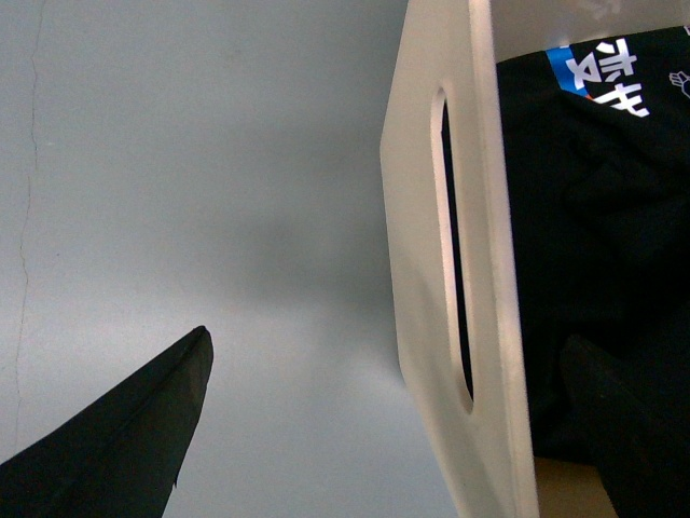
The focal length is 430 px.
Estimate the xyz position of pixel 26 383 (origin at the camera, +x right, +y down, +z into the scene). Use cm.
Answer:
(-20.2, 7.5, 27.0)

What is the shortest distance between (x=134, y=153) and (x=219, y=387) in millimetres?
162

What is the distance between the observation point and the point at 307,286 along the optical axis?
27.4 centimetres

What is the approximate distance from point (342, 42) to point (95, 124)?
0.172 m

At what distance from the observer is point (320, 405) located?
0.270m

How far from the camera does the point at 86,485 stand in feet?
0.197

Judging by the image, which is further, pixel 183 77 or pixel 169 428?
pixel 183 77

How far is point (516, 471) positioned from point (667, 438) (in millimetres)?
26

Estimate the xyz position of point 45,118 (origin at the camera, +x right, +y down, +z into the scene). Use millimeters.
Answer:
(-198, -97, 282)

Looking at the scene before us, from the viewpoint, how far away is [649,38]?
0.778 ft

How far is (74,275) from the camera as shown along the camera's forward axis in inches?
10.82

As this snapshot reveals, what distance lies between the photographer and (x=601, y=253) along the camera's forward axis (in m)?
0.241

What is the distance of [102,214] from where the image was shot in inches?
10.93

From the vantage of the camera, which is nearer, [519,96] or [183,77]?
[519,96]

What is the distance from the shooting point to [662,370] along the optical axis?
7.50 inches

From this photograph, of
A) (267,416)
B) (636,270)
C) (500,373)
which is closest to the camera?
(500,373)

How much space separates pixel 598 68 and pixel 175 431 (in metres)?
0.284
